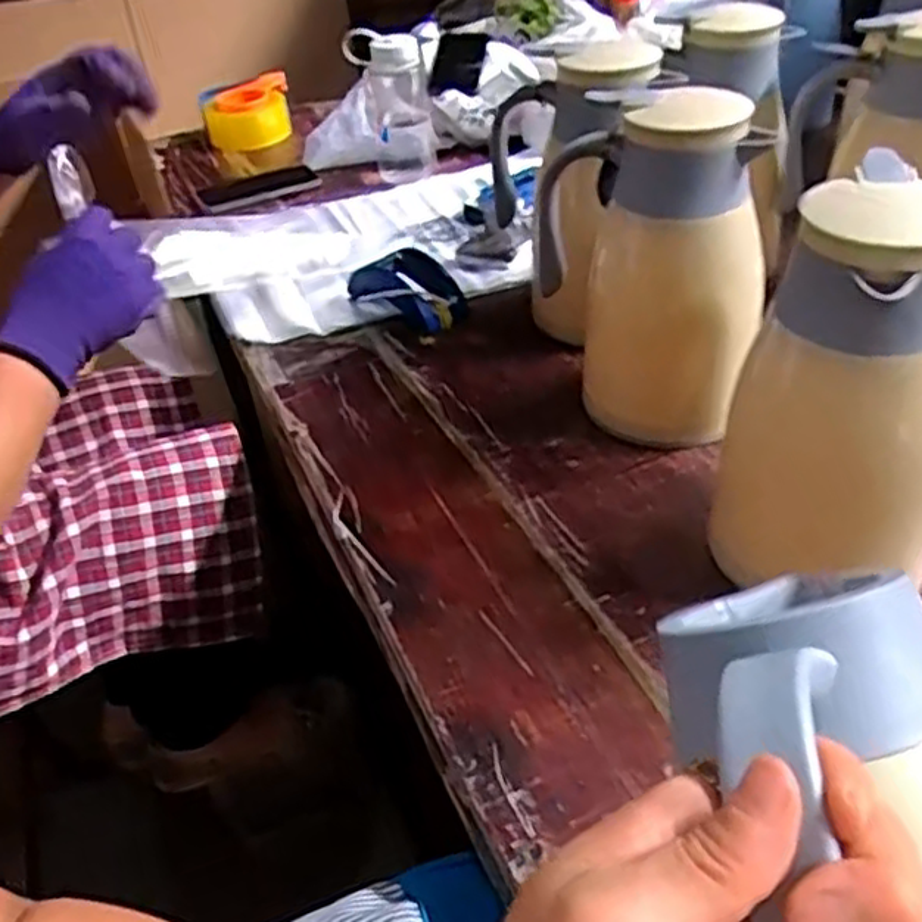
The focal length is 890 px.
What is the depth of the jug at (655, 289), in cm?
70.1
